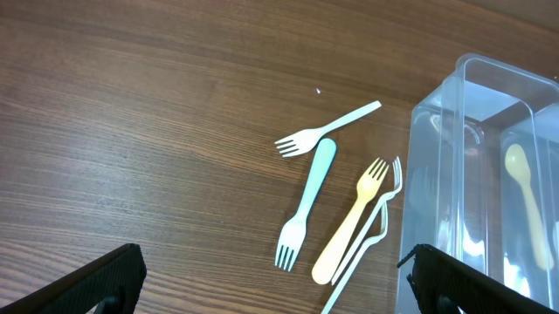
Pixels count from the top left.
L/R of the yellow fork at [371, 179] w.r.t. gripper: right
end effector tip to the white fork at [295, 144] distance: 24.8 centimetres
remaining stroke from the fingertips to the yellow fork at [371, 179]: 22.2 centimetres
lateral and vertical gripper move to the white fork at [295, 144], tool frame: right by 2.0 centimetres and down by 6.2 centimetres
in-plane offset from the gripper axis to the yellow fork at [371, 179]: right by 11.0 centimetres and down by 10.0 centimetres
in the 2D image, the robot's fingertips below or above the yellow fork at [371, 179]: below
